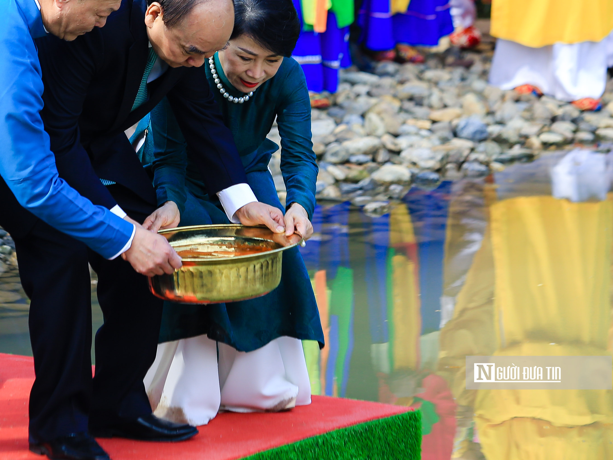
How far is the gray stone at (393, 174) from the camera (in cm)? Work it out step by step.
Edge pixels: (370, 175), (411, 177)
Actual span ≈ 26.9 cm
Span in pixels = √((411 - 370)² + (177 - 175)²) = 41 px
Focal length ≈ 1840 px
Distance from the camera = focal length × actual span / span in pixels = 1840 × 26.9 / 41 = 1207.2 cm
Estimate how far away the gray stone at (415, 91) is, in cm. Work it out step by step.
Edge pixels: (397, 88), (430, 93)
Actual span ≈ 27.0 cm
Span in pixels = √((430 - 397)² + (93 - 88)²) = 33 px
Distance from the camera = focal length × actual span / span in pixels = 1840 × 27.0 / 33 = 1505.5 cm
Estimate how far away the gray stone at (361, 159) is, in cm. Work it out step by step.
Edge pixels: (348, 159), (372, 159)
Actual span ≈ 16.5 cm
Span in pixels = 372 - 348 = 24 px
Distance from the camera = focal length × actual span / span in pixels = 1840 × 16.5 / 24 = 1265.0 cm
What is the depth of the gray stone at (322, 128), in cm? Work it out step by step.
Edge pixels: (311, 126), (336, 126)
Actual span ≈ 18.5 cm
Span in pixels = 336 - 311 = 25 px
Distance from the camera = focal length × actual span / span in pixels = 1840 × 18.5 / 25 = 1361.6 cm
